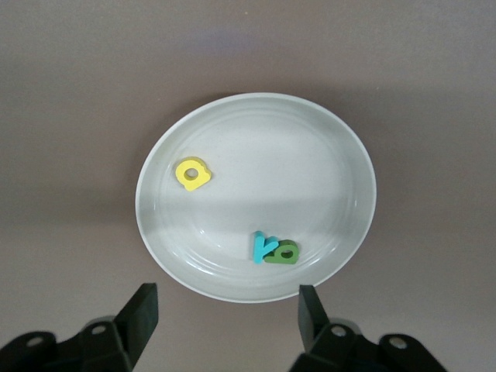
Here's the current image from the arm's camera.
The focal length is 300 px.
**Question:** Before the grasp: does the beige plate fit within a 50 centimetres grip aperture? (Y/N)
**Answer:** Y.

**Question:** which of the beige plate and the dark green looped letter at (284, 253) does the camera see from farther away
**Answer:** The dark green looped letter.

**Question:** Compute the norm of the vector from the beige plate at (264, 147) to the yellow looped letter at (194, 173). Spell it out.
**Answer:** Six centimetres.

